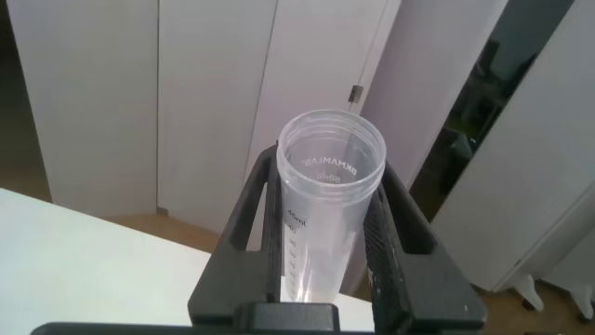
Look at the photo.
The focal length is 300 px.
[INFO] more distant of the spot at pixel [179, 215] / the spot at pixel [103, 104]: the spot at pixel [179, 215]
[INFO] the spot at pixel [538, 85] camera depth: 101.3 centimetres
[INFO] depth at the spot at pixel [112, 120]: 113.2 centimetres
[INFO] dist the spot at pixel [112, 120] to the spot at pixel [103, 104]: 6.6 centimetres
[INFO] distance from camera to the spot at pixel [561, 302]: 150.9 centimetres
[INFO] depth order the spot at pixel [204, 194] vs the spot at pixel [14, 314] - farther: the spot at pixel [204, 194]
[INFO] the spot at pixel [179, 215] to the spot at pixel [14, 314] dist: 113.0 centimetres
